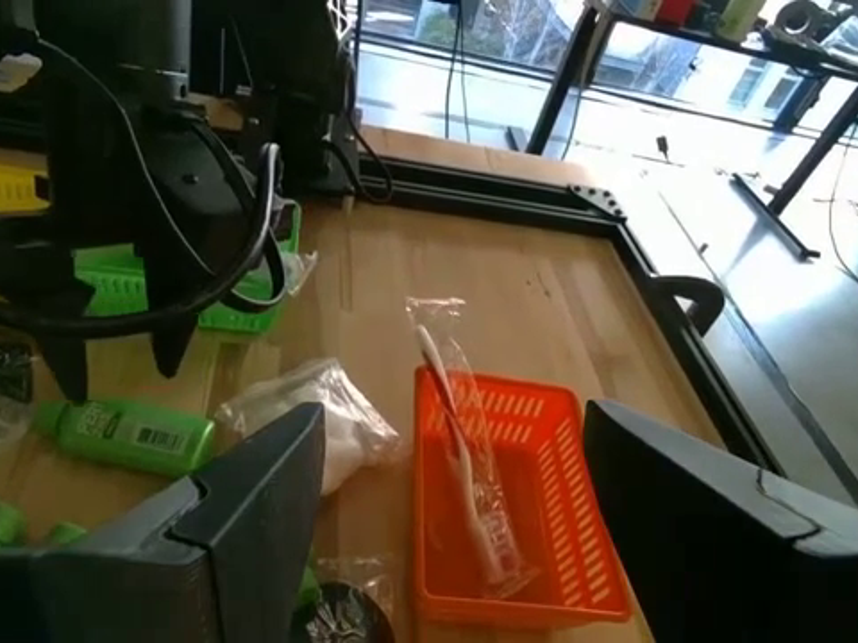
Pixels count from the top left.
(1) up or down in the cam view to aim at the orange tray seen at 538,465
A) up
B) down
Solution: B
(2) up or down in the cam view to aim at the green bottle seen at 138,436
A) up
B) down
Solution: B
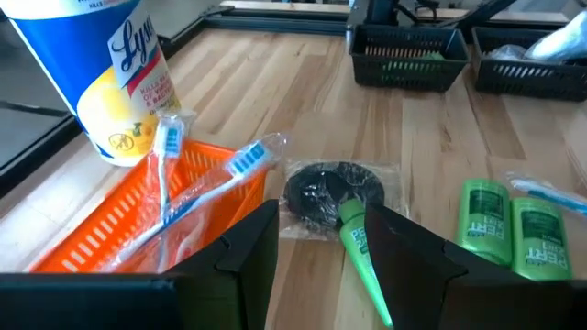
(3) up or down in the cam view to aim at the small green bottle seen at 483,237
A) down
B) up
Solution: A
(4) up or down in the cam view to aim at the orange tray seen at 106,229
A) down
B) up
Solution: A
